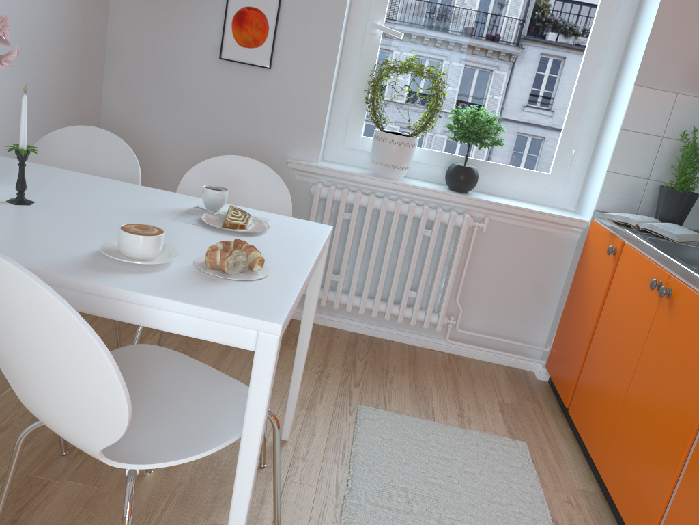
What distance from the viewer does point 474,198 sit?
110 inches

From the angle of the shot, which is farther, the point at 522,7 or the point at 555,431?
the point at 522,7

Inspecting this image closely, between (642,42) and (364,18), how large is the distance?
1226 mm

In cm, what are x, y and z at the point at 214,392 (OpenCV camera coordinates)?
(-28, 32, 144)

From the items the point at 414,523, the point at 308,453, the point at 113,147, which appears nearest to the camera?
the point at 414,523

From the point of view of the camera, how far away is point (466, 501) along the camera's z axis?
1946 mm

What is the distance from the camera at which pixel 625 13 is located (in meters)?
2.75

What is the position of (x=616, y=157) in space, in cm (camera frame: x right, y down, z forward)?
(126, -43, 266)

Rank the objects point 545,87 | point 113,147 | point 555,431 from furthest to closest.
point 545,87 > point 555,431 > point 113,147

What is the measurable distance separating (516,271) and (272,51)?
155 centimetres

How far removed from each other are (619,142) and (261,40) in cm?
166

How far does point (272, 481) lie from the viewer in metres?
1.87

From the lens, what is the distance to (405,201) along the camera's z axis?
290 centimetres

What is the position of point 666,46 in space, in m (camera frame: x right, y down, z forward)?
(1.40, -0.87, 2.53)

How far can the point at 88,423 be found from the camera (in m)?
1.03

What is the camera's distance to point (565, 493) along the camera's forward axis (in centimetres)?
210

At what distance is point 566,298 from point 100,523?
219 centimetres

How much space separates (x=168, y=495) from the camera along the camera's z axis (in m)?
1.73

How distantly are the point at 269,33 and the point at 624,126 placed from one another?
5.34ft

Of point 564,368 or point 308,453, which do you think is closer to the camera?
point 308,453

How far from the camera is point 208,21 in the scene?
9.16 ft

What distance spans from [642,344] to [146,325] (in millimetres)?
1642

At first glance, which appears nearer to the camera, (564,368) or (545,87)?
(564,368)
